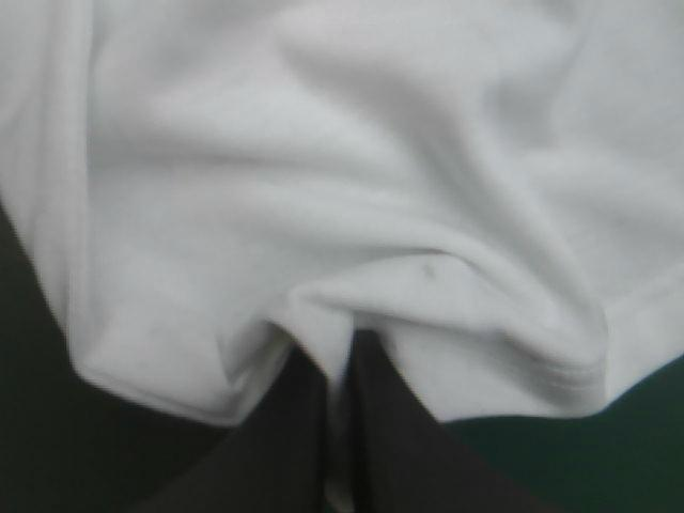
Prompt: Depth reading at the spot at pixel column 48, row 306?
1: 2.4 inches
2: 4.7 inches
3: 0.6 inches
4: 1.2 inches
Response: 2

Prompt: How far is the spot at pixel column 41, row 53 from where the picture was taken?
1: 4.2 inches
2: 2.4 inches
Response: 1

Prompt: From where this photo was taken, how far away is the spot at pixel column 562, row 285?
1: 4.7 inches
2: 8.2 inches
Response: 1

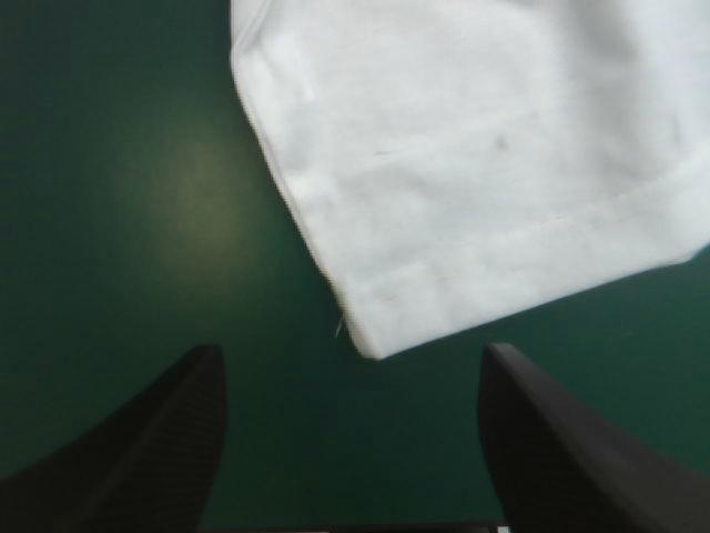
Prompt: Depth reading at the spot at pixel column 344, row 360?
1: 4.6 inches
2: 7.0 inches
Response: 2

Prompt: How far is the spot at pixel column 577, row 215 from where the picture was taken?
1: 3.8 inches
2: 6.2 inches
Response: 2

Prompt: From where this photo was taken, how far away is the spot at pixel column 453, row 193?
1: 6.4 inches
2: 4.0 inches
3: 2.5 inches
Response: 1

